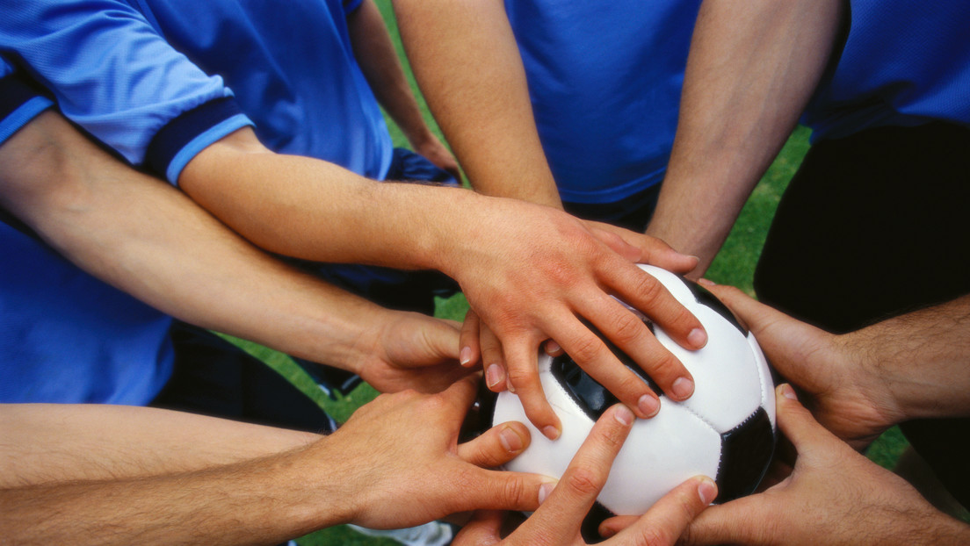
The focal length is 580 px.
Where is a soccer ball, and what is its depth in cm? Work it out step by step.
Pixel: (678, 427)
Edge pixels: (507, 464), (773, 385)
Span in pixels = √((773 - 507)² + (464 - 385)²) = 277 px
True span ≈ 21.3 cm
Depth = focal length × true span / span in pixels = 580 × 21.3 / 277 = 44.6 cm
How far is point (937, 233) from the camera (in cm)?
54.2
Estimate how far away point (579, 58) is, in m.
0.630
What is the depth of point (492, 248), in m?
0.451
